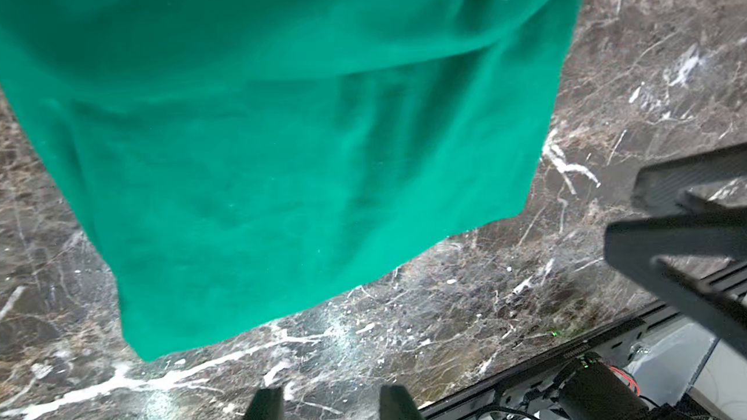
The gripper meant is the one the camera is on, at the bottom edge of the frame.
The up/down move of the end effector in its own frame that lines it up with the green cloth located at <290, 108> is 0.041 m up.
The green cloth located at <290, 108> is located 0.109 m from the end effector's fingertips.
